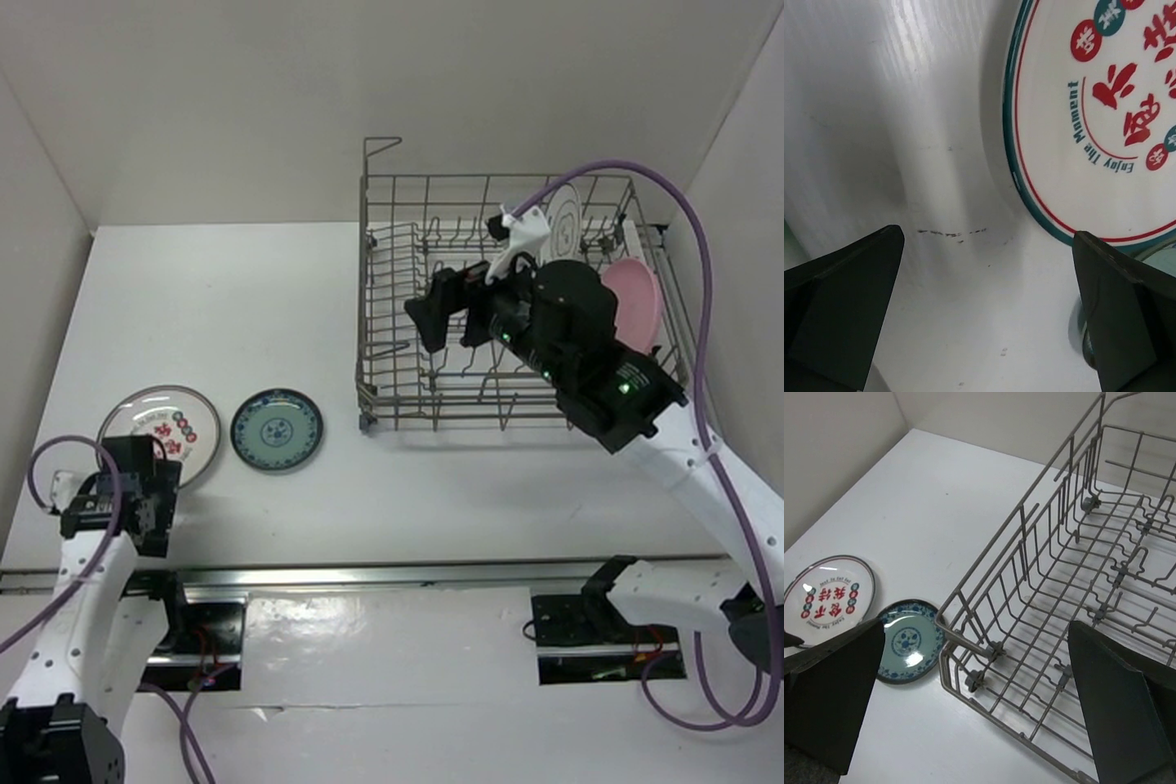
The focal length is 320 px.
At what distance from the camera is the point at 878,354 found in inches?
8.01

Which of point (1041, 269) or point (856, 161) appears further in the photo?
point (1041, 269)

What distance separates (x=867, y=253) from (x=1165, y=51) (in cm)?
18.1

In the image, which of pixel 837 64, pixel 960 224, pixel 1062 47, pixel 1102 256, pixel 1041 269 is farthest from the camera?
pixel 1041 269

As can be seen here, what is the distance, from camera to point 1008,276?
20.9 centimetres

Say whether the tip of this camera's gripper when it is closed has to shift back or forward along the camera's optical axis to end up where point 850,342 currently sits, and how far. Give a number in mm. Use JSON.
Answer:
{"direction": "back", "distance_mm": 46}

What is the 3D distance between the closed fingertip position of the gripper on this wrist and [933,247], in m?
0.043

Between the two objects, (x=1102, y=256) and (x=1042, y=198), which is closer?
(x=1102, y=256)

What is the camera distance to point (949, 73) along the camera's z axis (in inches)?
5.59

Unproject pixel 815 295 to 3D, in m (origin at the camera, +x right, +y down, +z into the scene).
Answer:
(-0.042, 0.025, 0.083)

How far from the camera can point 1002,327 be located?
230 millimetres

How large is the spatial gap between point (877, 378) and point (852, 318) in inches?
5.41

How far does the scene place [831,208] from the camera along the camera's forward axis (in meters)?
0.152

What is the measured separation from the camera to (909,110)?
0.144 meters

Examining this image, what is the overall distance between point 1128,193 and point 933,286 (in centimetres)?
14.1

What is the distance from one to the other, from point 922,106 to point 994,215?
7.3 cm

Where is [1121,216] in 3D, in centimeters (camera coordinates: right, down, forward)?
(9.9, 1.4, 21.9)

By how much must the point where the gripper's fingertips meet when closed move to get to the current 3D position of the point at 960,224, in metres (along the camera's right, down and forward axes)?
(-0.013, -0.002, 0.030)

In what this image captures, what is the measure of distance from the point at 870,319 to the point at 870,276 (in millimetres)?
16

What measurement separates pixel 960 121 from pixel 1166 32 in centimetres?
12.0

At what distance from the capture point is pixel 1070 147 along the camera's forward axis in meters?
0.178

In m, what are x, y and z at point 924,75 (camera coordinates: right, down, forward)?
(-0.024, -0.052, 0.139)

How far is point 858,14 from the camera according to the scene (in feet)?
0.402

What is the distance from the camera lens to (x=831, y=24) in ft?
0.399

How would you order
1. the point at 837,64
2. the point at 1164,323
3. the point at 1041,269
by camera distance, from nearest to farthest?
1. the point at 1164,323
2. the point at 837,64
3. the point at 1041,269

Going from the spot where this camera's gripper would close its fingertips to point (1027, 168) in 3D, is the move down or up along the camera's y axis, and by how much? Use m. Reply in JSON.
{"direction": "up", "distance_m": 0.033}

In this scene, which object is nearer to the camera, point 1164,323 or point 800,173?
point 1164,323
